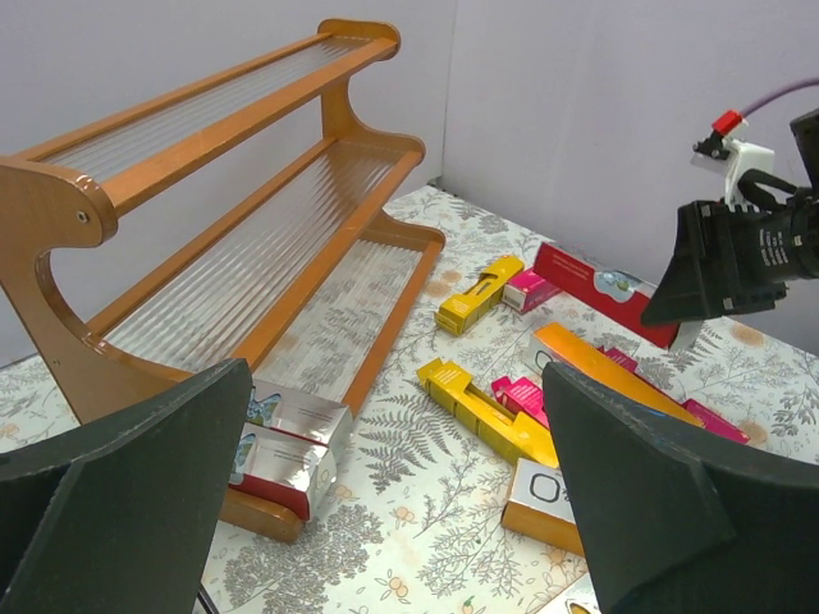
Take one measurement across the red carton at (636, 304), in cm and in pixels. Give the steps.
Real size ≈ 18.8 cm
Edge pixels: (541, 248), (693, 339)
Size in the image = √((693 − 541)² + (339 − 248)²) = 177 px
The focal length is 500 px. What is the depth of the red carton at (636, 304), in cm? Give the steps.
Distance from the camera = focal length × real size ÷ size in the image = 500 × 18.8 ÷ 177 = 53.1 cm
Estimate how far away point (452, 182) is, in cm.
99.4
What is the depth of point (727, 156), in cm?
42.0
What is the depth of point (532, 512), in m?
0.408
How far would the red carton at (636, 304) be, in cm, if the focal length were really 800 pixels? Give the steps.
Distance from the camera = focal length × real size ÷ size in the image = 800 × 18.8 ÷ 177 = 85.0 cm
